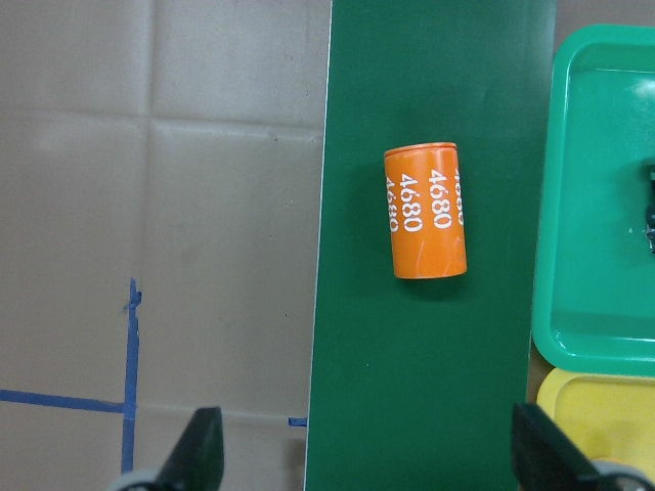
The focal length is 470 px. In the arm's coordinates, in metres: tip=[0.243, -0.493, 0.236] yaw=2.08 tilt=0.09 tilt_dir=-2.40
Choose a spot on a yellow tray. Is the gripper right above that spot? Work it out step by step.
Yellow tray: at (604, 411)
Going straight down, the gripper lands at: (353, 328)
Offset right in the image ≈ 0.209 m
Offset up in the image ≈ -0.086 m
Image right, in the arm's axes = (cos(yaw), sin(yaw)) = (cos(2.08), sin(2.08)) = (-0.487, 0.873)
Image up, in the arm's axes = (-sin(yaw), cos(yaw)) = (-0.873, -0.487)
Move = offset right × image right + offset up × image up = 0.209 × (-0.487, 0.873) + (-0.086) × (-0.873, -0.487) = (-0.027, 0.224) m
Target = tip + move = (0.243, -0.493) + (-0.027, 0.224) = (0.216, -0.269) m
Distance to move = √((-0.027)² + 0.224²) = 0.226 m
Lined up (within 0.02 m)? 0.226 ≥ 0.02, so no
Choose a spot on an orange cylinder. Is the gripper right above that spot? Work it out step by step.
Orange cylinder: at (424, 189)
Going straight down, the gripper lands at: (353, 328)
Offset right in the image ≈ 0.044 m
Offset up in the image ≈ 0.091 m
Image right, in the arm's axes = (cos(yaw), sin(yaw)) = (cos(2.08), sin(2.08)) = (-0.487, 0.873)
Image up, in the arm's axes = (-sin(yaw), cos(yaw)) = (-0.873, -0.487)
Move = offset right × image right + offset up × image up = 0.044 × (-0.487, 0.873) + 0.091 × (-0.873, -0.487) = (-0.101, -0.006) m
Target = tip + move = (0.243, -0.493) + (-0.101, -0.006) = (0.142, -0.499) m
Distance to move = √((-0.101)² + (-0.006)²) = 0.101 m
Lined up (within 0.02 m)? 0.101 ≥ 0.02, so no
